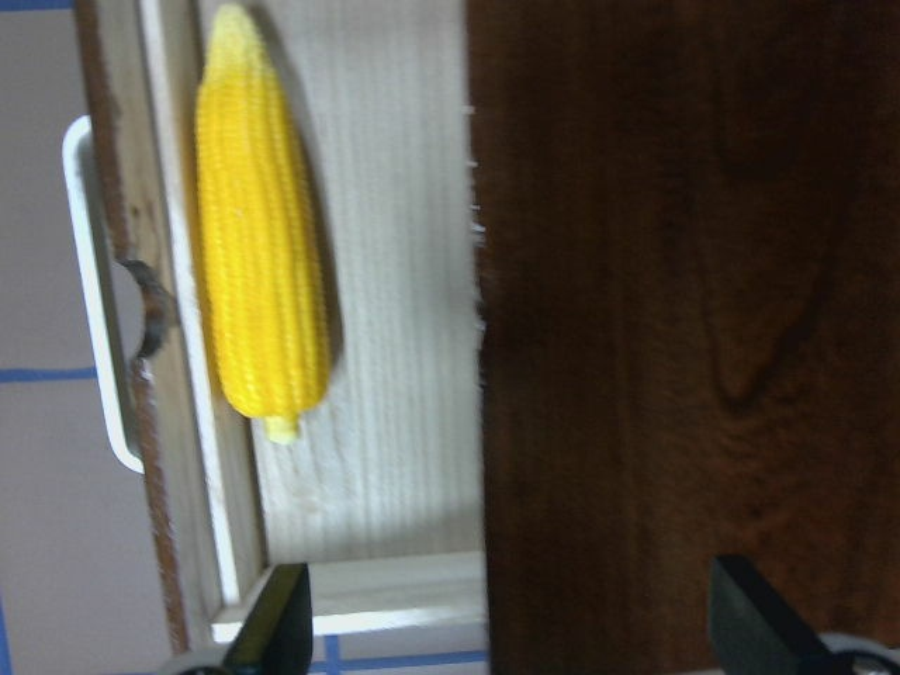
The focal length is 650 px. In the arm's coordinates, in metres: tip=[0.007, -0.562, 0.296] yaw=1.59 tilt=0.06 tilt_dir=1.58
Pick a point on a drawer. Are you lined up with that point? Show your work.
Drawer: pixel (373, 498)
Where the gripper would land: (473, 457)
Error right in the image ≈ -0.044 m
Error up in the image ≈ -0.035 m
Image right, in the arm's axes = (cos(yaw), sin(yaw)) = (cos(1.59), sin(1.59)) = (-0.019, 1.000)
Image up, in the arm's axes = (-sin(yaw), cos(yaw)) = (-1.000, -0.019)
Move = error right × image right + error up × image up = -0.044 × (-0.019, 1.000) + (-0.035) × (-1.000, -0.019) = (0.036, -0.043) m
Target = tip + move = (0.007, -0.562) + (0.036, -0.043) = (0.043, -0.605) m
Length of the move = √(0.036² + (-0.043)²) = 0.056 m
Lined up (within 0.02 m)? 0.056 ≥ 0.02, so no
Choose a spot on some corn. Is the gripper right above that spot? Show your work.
Corn: pixel (260, 259)
Where the gripper would land: (473, 457)
Error right in the image ≈ -0.085 m
Error up in the image ≈ 0.080 m
Image right, in the arm's axes = (cos(yaw), sin(yaw)) = (cos(1.59), sin(1.59)) = (-0.019, 1.000)
Image up, in the arm's axes = (-sin(yaw), cos(yaw)) = (-1.000, -0.019)
Move = error right × image right + error up × image up = -0.085 × (-0.019, 1.000) + 0.080 × (-1.000, -0.019) = (-0.078, -0.087) m
Target = tip + move = (0.007, -0.562) + (-0.078, -0.087) = (-0.071, -0.649) m
Length of the move = √((-0.078)² + (-0.087)²) = 0.117 m
Lined up (within 0.02 m)? 0.117 ≥ 0.02, so no
